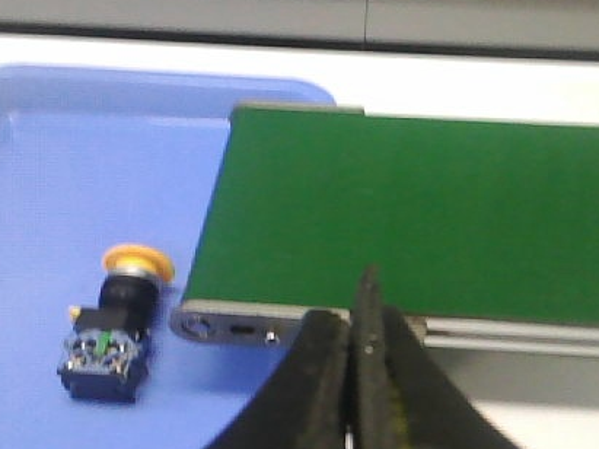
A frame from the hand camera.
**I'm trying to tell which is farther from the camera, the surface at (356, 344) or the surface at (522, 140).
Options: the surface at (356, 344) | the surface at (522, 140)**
the surface at (522, 140)

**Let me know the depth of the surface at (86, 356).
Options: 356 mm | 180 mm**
356 mm

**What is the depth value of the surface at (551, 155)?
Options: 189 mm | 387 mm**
387 mm

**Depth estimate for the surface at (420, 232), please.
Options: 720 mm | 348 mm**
348 mm

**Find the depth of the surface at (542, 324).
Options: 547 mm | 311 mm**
311 mm

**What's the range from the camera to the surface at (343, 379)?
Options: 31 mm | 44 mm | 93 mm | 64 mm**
93 mm

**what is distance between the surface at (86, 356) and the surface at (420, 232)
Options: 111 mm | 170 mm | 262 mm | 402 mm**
170 mm

